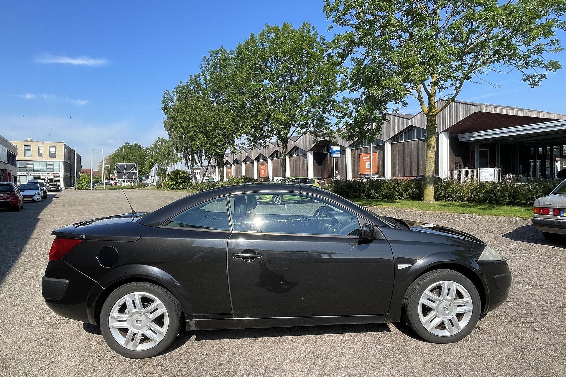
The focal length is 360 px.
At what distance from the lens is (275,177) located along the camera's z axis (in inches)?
2180

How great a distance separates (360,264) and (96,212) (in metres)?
17.3

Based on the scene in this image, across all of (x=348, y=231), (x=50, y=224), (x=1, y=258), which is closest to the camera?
(x=348, y=231)

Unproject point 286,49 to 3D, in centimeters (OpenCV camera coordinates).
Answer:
(20, -879, 2291)

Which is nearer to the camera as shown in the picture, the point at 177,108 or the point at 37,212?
the point at 37,212

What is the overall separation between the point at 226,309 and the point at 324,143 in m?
43.4

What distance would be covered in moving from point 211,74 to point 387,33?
2718 centimetres

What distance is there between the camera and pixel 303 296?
10.9 feet

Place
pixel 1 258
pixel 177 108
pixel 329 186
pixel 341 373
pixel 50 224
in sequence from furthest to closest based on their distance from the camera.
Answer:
pixel 177 108, pixel 329 186, pixel 50 224, pixel 1 258, pixel 341 373

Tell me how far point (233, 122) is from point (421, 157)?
55.5 feet

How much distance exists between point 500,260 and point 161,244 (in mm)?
3305

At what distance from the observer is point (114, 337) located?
3281mm

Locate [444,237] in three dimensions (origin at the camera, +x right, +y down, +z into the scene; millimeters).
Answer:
(1599, 484, 3596)

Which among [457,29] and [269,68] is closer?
[457,29]

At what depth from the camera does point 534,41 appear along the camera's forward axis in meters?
14.1

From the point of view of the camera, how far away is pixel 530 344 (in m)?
3.39

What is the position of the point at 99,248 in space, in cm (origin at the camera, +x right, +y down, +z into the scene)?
(-167, 54, 331)

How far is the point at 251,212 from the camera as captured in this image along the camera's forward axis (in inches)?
140

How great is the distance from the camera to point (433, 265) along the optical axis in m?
3.38

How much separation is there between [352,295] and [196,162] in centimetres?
5284

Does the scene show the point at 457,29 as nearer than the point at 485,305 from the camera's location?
No

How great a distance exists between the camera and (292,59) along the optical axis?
23.4 metres

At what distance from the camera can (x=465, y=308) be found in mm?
3449
